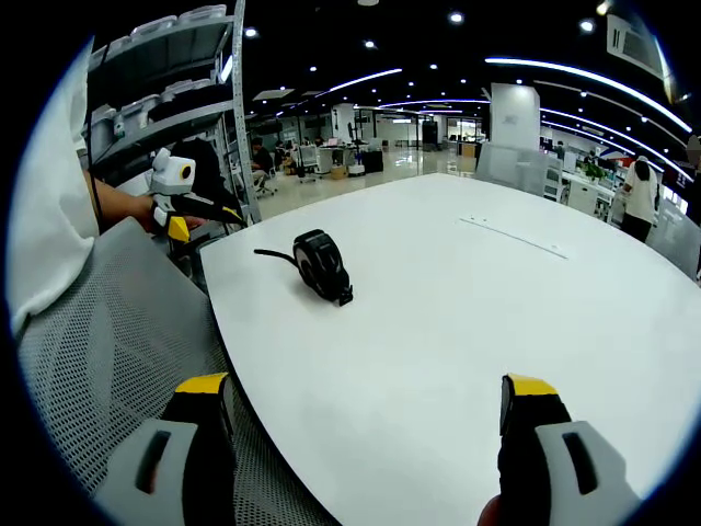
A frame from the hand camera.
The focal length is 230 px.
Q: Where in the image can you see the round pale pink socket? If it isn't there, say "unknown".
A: unknown
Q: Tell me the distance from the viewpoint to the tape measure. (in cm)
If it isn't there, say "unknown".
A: 29.9 cm.
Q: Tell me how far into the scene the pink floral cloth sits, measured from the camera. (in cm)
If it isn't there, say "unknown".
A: unknown
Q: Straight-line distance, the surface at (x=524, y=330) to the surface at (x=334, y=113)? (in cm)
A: 672.8 cm.
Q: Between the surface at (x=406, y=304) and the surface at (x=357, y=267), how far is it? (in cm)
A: 12.0 cm.
